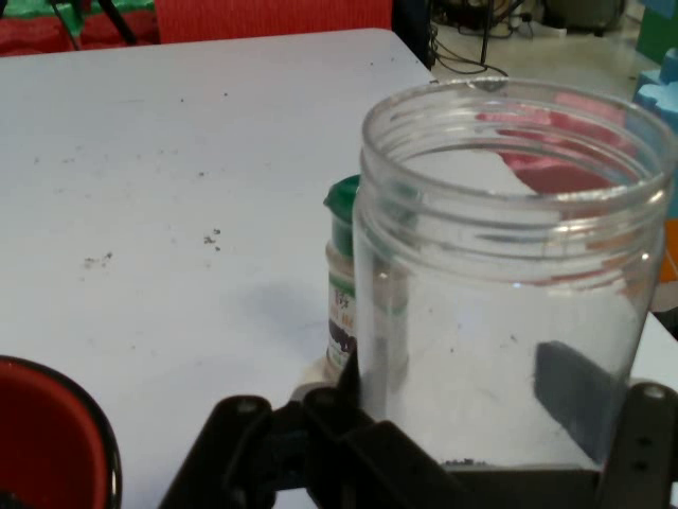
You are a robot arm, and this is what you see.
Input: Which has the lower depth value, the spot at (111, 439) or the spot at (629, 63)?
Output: the spot at (111, 439)
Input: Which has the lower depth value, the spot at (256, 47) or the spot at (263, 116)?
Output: the spot at (263, 116)
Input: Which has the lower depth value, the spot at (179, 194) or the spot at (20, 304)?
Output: the spot at (20, 304)
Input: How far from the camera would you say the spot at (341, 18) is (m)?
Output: ~0.815 m
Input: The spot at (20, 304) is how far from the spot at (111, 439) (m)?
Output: ~0.189 m
